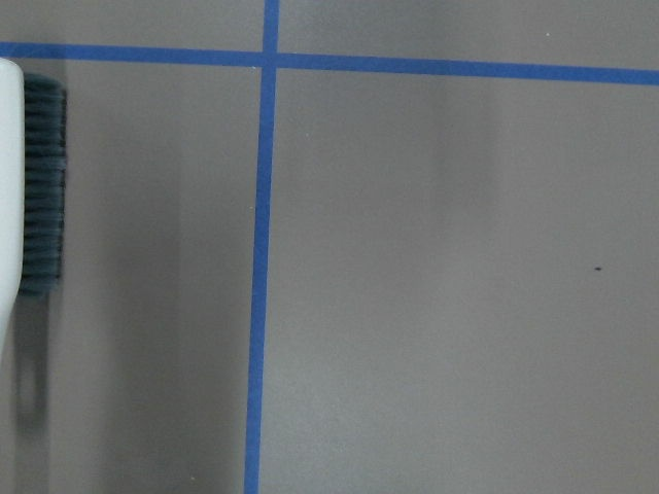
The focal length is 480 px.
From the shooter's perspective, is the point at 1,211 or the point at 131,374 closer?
the point at 1,211

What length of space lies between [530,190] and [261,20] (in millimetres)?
215

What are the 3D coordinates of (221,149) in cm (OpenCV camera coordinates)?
(-7.4, -6.5, 32.2)

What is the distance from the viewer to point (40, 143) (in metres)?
0.317

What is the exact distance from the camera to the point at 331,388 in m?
0.328

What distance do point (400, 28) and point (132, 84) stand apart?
0.184 metres

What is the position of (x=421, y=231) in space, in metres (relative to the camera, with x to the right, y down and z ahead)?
(0.062, -0.010, 0.324)

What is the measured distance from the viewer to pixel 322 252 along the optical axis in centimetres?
32.5

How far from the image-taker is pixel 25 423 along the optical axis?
1.078 ft

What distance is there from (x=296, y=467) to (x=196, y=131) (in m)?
0.241

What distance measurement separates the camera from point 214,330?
1.070ft

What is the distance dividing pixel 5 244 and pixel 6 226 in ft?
0.033

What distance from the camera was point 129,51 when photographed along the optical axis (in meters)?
0.320

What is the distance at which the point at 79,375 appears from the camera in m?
0.327

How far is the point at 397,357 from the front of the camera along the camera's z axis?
12.87 inches

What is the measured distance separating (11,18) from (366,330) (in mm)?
321

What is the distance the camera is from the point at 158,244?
325mm

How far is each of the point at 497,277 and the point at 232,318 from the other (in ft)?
0.603

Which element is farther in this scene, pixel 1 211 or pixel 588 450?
pixel 588 450

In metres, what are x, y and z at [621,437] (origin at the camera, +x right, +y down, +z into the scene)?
(0.202, 0.134, 0.329)
